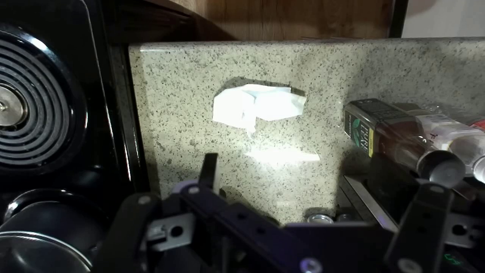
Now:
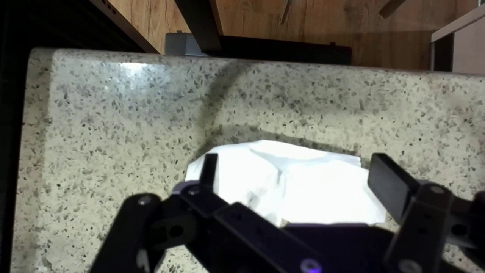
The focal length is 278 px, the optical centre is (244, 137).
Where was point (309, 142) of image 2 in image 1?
[268, 82]
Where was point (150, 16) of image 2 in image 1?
out of view
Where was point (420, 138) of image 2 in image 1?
[319, 76]
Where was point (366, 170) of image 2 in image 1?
[293, 94]
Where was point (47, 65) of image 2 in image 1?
[138, 55]
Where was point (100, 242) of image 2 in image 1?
[180, 133]
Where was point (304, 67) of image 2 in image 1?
[264, 45]
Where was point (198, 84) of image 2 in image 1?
[214, 58]
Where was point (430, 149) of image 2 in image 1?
[323, 81]
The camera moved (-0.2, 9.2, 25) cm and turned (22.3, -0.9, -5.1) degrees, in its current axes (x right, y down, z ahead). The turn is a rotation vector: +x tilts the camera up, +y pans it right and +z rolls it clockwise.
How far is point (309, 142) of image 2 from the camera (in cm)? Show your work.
In image 1: (268, 82)
Lens distortion: small
Without the rotation = (268, 82) rotated by (-22.3, 0.9, 5.1) degrees = (272, 194)
Shift in y = 194 - 142 = 52 px
Pixels from centre = 194 - 137 = 57 px
Depth = (focal length × move down - pixels from centre × move ahead) / shift = (278 × 9.2 - 57 × 25) / 52 = (2557.6 - 1425) / 52 = 1132.6 / 52 = 21.8 cm
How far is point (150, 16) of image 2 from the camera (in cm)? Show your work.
In image 1: out of view, so can't triangulate
Depth by eye ≈ 104.1 cm
